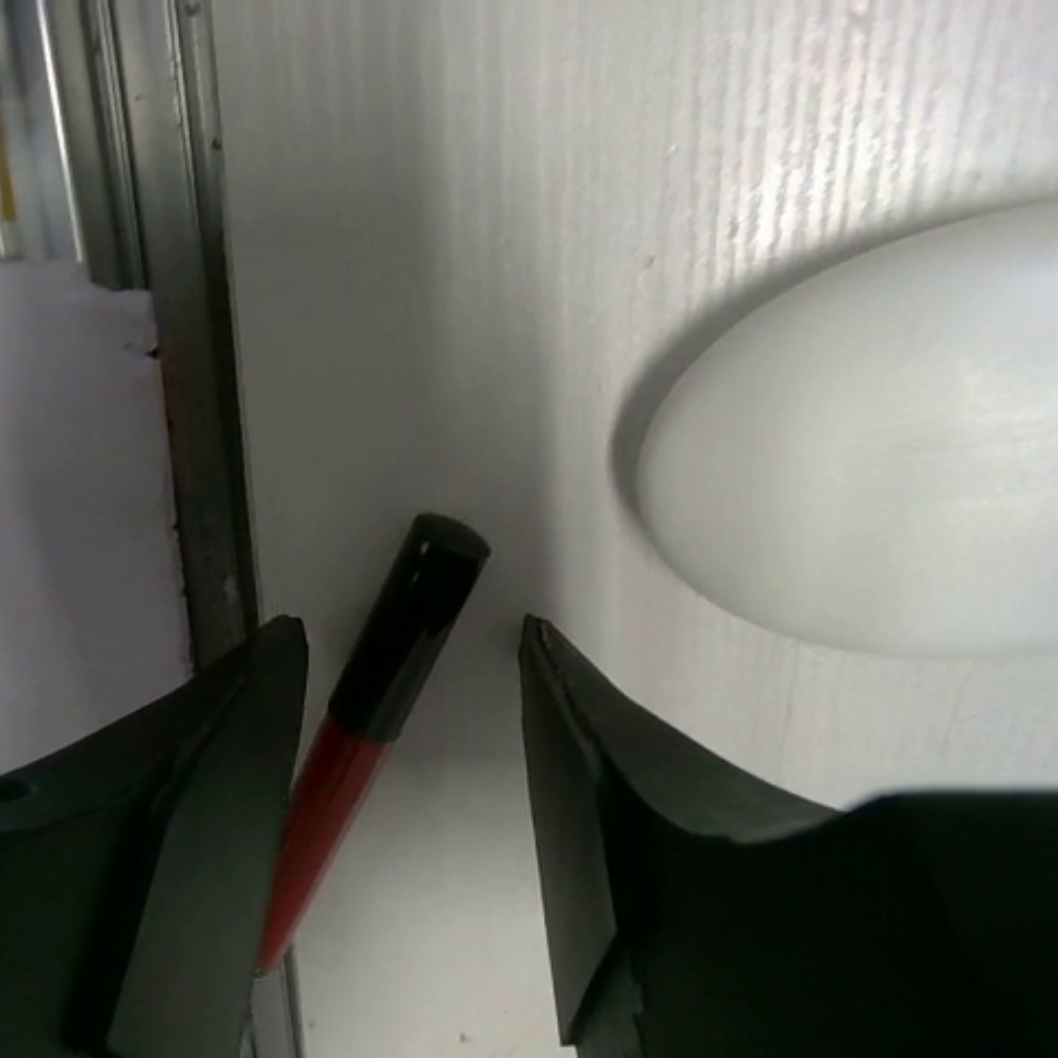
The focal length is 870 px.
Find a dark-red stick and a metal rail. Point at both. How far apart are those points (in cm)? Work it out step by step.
Dark-red stick: pixel (373, 704), depth ≈ 14.5 cm
Metal rail: pixel (192, 329), depth ≈ 13.6 cm
Offset across the image ≈ 6.7 cm
Depth offset = 14.5 - 13.6 = 0.9 cm
Distance = √(offset across the image² + depth offset²) = √(6.7² + 0.9²) = 6.8 cm
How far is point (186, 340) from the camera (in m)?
0.136
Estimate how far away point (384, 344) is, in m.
0.133
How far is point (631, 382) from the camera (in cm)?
13.1
